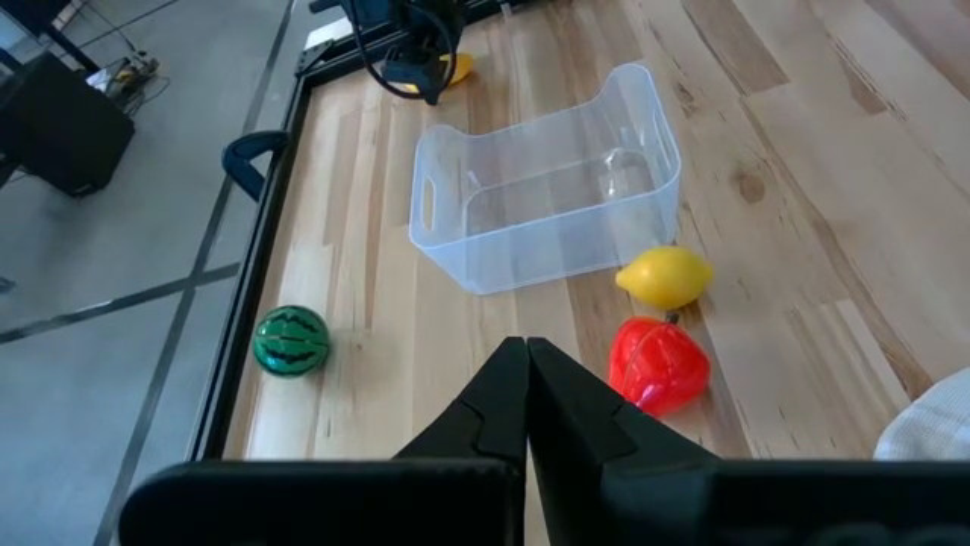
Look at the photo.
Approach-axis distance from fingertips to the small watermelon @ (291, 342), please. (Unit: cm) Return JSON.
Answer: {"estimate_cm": 26.2}
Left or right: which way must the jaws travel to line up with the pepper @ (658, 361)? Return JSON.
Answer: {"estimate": "right"}
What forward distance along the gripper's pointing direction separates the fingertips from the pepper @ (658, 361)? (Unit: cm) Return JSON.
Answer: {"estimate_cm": 16.2}
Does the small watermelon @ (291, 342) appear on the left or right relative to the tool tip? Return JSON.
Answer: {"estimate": "left"}
